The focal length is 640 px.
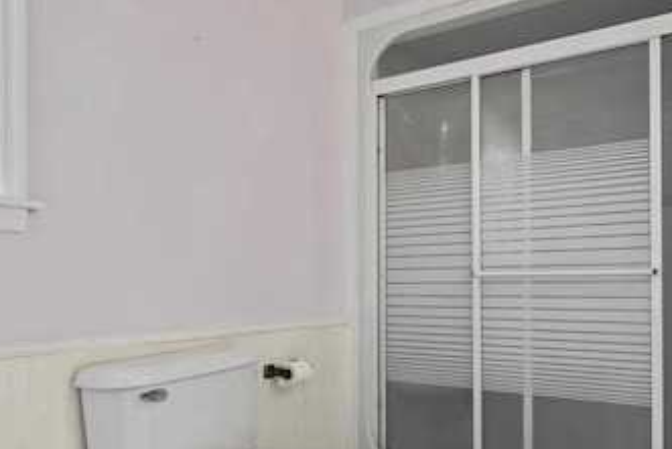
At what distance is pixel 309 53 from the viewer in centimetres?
247

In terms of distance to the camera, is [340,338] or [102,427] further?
[340,338]

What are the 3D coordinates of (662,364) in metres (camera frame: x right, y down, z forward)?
(1.01, 0.44, 1.96)

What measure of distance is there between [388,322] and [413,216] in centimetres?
43

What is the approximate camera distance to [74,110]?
1570 mm

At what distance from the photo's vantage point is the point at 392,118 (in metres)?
2.62

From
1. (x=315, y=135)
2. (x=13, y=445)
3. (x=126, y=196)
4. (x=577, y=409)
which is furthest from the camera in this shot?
(x=315, y=135)

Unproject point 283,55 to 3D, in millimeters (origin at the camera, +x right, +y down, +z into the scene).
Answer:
(-189, -590, 2321)

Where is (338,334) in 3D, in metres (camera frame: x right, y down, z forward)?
(0.01, 0.44, 2.50)

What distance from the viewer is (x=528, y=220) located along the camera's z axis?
2.24 meters

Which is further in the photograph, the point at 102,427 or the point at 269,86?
the point at 269,86

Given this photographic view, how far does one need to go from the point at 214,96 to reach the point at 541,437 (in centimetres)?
157

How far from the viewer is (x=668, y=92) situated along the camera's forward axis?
2030mm

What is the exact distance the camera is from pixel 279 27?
2309 millimetres

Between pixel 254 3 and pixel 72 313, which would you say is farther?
pixel 254 3

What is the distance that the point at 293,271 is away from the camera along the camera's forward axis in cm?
228

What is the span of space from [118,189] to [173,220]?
0.20m

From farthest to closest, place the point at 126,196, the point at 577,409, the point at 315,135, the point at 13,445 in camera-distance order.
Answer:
the point at 315,135 → the point at 577,409 → the point at 126,196 → the point at 13,445

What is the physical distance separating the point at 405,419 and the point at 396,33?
59.9 inches

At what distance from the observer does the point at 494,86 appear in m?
2.35

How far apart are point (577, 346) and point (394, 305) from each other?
723 millimetres

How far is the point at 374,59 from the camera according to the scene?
2629 millimetres

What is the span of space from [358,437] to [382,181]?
104 cm
